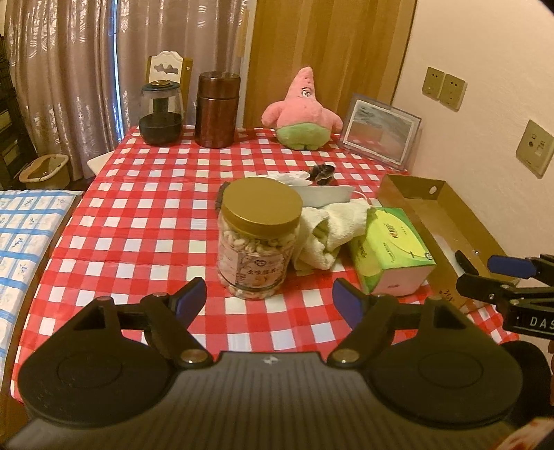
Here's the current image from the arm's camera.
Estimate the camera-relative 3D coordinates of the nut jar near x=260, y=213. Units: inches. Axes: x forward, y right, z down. [10.9, -0.4, -0.2]
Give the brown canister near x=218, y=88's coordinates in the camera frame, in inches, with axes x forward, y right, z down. [22.4, -5.0, -12.7]
